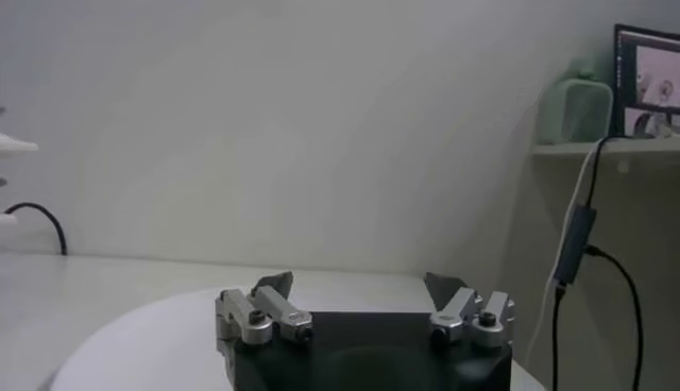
The estimated depth of point [177, 118] from the camera is 60 cm.
Point [373, 129] lies at roughly 66 cm from the camera.
From the viewpoint of this photo, point [295, 205] is 65 cm away.
The estimated distance from point [119, 188] to point [556, 35] is 89 cm.
The real-world distance between point [373, 129] and point [102, 202] is approximately 49 cm.
In the comparison between point [556, 35] and point [119, 188], the closer to the camera is point [119, 188].
Of the two, point [102, 202] and point [616, 46], the one nearest the camera is point [102, 202].
The Euclidean distance from point [616, 46] to point [295, 205] measures 75 cm.
